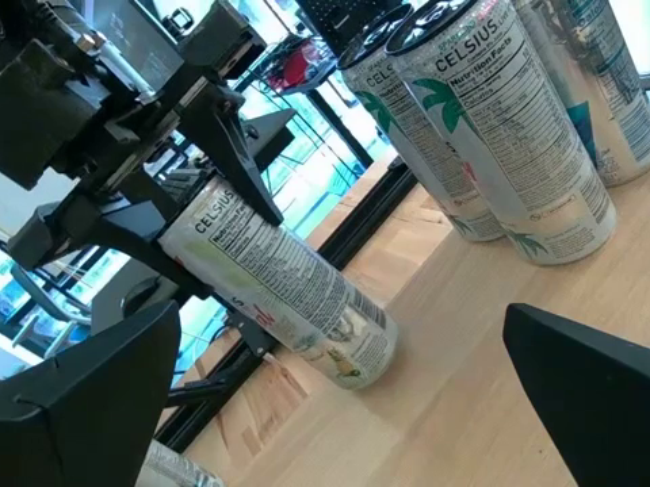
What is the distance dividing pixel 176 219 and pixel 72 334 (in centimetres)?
285.2

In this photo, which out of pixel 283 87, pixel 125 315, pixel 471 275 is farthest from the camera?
pixel 283 87

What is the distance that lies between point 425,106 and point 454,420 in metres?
0.17

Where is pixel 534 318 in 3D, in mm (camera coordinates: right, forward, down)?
(46, 97, 16)

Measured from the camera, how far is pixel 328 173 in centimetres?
327.5

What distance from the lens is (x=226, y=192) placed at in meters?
0.24

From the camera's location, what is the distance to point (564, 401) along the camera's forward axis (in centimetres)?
8.7

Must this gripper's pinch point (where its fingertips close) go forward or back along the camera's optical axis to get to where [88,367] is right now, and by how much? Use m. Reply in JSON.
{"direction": "back", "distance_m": 0.040}

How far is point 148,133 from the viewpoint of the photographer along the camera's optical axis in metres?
0.23

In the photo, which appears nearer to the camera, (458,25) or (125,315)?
(458,25)

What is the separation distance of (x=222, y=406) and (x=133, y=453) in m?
0.63

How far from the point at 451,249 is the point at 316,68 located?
2.23m

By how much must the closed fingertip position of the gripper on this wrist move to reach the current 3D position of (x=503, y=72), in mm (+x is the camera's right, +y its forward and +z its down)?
(70, 83, -93)

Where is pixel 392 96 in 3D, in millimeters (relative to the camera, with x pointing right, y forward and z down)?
(38, 250, -84)

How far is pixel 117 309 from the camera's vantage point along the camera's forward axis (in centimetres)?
114.7

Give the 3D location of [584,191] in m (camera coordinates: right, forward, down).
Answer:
(0.134, 0.230, -0.027)

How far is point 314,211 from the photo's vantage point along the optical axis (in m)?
3.06

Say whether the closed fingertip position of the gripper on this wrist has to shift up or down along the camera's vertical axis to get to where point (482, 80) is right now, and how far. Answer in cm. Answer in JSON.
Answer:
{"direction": "up", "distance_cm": 9.0}

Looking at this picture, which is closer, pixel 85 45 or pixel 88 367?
pixel 88 367

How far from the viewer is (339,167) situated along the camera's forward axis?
3.10 metres

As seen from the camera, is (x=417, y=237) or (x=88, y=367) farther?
(x=417, y=237)

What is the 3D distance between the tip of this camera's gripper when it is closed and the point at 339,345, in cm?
16.5

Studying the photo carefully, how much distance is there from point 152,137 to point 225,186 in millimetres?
48

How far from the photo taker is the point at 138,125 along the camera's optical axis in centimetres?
22.9

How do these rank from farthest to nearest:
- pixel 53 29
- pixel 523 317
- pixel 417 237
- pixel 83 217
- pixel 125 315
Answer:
pixel 125 315
pixel 417 237
pixel 83 217
pixel 53 29
pixel 523 317

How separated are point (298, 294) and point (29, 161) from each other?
0.476 feet

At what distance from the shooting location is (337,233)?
75.0cm
